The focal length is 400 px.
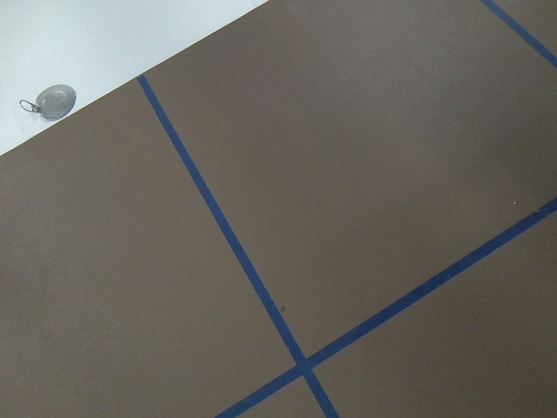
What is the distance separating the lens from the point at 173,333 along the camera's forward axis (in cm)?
40.4

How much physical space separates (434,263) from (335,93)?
0.218 m

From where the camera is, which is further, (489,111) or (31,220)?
(31,220)

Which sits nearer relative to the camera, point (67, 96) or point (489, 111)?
point (489, 111)

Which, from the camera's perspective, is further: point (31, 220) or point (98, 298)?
point (31, 220)

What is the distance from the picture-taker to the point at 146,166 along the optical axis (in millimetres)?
470

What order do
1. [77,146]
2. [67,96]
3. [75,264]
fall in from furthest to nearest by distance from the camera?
[67,96], [77,146], [75,264]

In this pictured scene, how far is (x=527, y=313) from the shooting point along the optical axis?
1.198 ft

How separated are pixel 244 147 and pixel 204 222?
0.318ft

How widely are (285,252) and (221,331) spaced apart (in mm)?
100

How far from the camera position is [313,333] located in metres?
0.385

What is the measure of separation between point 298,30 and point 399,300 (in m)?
0.342

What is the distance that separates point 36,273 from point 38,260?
14 millimetres

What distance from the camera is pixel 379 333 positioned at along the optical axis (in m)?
0.378

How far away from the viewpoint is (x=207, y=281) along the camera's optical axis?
0.416 m

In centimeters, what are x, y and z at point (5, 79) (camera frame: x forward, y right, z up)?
(66.9, -45.4, 21.8)

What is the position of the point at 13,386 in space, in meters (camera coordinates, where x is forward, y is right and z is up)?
(0.409, -0.270, -0.179)

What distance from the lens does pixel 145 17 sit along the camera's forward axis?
0.671 metres

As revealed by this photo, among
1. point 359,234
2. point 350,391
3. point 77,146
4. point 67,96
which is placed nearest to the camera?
point 350,391

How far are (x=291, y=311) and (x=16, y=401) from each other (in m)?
0.292

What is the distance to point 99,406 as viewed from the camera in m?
0.391

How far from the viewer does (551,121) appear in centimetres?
41.9

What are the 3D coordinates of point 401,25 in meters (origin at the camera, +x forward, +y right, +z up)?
(0.483, 0.147, 0.221)
